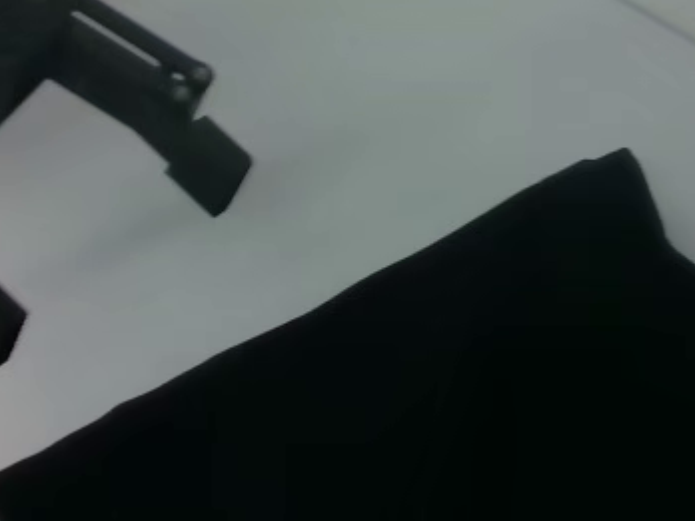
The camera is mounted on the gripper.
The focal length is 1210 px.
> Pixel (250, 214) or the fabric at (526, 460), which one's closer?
The fabric at (526, 460) sits closer.
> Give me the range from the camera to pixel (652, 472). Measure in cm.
Maybe 36.9 centimeters.
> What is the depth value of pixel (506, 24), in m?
Depth: 0.568 meters.
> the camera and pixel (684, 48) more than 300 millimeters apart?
yes
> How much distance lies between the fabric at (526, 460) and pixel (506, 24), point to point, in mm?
That's roughly 257 millimeters.
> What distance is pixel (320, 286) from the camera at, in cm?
It's 45.7 centimeters away.
